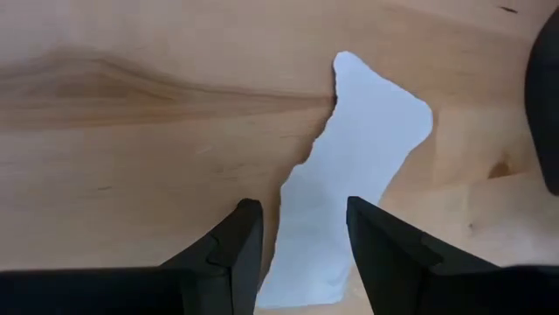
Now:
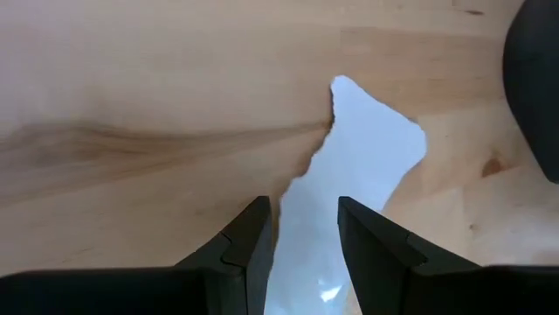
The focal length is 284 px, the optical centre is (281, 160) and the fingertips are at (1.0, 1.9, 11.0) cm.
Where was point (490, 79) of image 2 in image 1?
[514, 79]
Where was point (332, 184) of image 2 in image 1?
[333, 172]
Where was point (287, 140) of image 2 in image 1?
[293, 113]
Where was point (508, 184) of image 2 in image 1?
[513, 189]
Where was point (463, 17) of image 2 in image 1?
[497, 12]
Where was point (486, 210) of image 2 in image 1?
[487, 211]
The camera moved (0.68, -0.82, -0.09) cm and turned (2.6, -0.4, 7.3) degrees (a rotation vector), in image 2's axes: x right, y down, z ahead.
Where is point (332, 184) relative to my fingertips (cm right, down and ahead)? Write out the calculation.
Same point in image 1: (333, 172)
Lens distortion: small
Without the rotation = (333, 172) rotated by (-2.6, 0.4, -7.3) degrees = (337, 178)
Parallax in y = 178 - 184 = -6 px, too small to triangulate
Depth ~ 12.5 cm
Right of the camera = (x - centre x) * depth / focal length = (332 - 281) * 12.5 / 284 = 2.2 cm
Down from the camera = (y - centre y) * depth / focal length = (184 - 160) * 12.5 / 284 = 1.1 cm
From the fingertips = (right, down, depth) - fingertips = (2.2, 1.1, 12.5) - (1.0, 1.9, 11.0) = (1.2, -0.8, 1.5) cm
Would the fingertips close on that exact spot? no
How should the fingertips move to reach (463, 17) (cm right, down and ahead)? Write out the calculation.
Same point in image 1: (497, 12)
Lens distortion: small
Without the rotation = (497, 12) rotated by (-2.6, 0.4, -7.3) degrees = (475, 2)
Parallax in y = 2 - 17 = -15 px
Pixels from centre = 2 - 160 = -158 px
Depth = (focal length * move down - pixels from centre * move ahead) / parallax = (284 * (-0.82) - (-158) * (-0.09)) / (-15) = (-232.88 - 14.22) / (-15) = -247.1 / (-15) = 16.5 cm
Right of the camera ~ 10.7 cm
Down from the camera ~ -8.4 cm
From the fingertips = (right, down, depth) - fingertips = (10.7, -8.4, 16.5) - (1.0, 1.9, 11.0) = (9.7, -10.3, 5.5) cm
Would the fingertips close on that exact spot? no
